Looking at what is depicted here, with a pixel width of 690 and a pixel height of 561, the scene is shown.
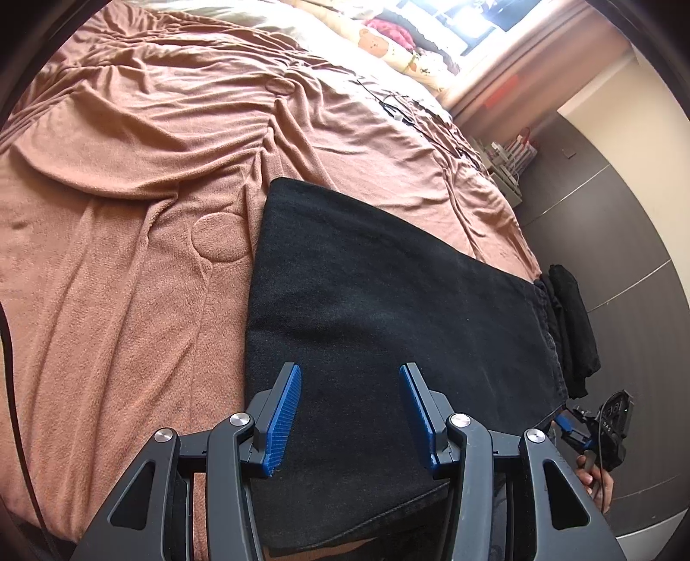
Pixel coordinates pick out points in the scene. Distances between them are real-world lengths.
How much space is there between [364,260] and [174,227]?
0.544 feet

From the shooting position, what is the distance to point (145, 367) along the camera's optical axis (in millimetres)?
126

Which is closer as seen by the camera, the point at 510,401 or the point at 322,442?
the point at 322,442

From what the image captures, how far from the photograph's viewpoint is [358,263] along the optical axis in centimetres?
23.1

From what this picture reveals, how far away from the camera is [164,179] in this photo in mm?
165

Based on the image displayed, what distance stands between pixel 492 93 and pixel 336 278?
172.7 centimetres

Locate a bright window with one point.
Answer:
(471, 21)

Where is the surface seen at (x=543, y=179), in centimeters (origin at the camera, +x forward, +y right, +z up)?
(128.3, 131.9, 81.0)

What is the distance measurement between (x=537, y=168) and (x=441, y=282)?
1.813 meters

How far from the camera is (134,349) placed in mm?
125

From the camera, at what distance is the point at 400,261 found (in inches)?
10.23

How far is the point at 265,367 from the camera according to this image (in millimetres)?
155

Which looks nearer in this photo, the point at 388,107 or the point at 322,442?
the point at 322,442

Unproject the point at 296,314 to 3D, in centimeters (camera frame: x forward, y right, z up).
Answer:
(18.1, -3.4, -1.0)

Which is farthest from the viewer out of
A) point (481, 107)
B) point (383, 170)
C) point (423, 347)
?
point (481, 107)

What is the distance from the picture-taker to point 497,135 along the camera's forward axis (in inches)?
52.62

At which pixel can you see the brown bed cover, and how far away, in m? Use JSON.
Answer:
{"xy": [129, 215], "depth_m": 0.151}

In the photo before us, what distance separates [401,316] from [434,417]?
15.4 centimetres

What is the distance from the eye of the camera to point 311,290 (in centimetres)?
19.4
